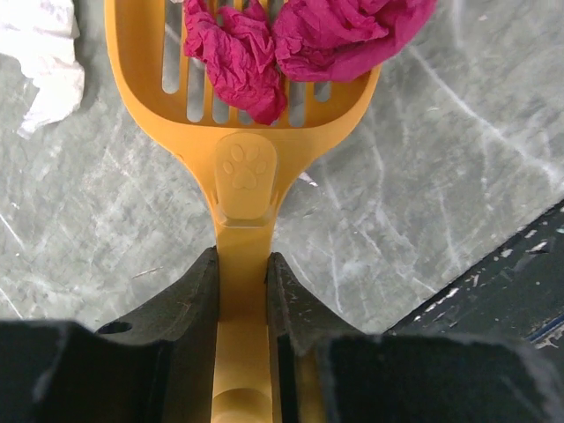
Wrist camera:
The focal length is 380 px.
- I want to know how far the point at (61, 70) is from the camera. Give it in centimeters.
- The camera is 17.7 centimeters from the point at (61, 70).
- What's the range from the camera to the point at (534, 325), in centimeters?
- Somewhere near 24.0 centimeters.
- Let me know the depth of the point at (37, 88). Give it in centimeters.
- Around 18.0 centimeters.
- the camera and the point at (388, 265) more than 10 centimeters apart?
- Yes.
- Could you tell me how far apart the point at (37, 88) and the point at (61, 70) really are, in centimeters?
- Straight line: 1.6 centimeters.
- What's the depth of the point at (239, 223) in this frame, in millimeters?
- The point at (239, 223) sits about 122 millimeters away.
